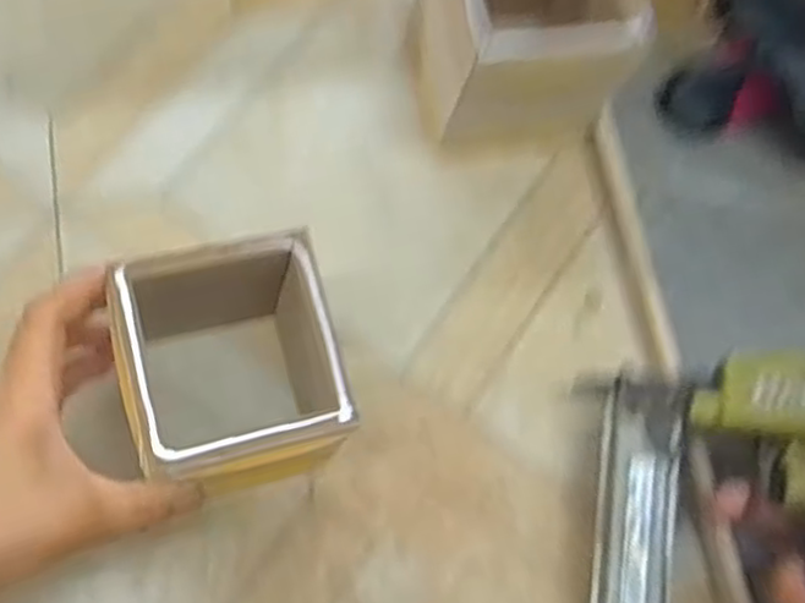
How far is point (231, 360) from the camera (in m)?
0.330
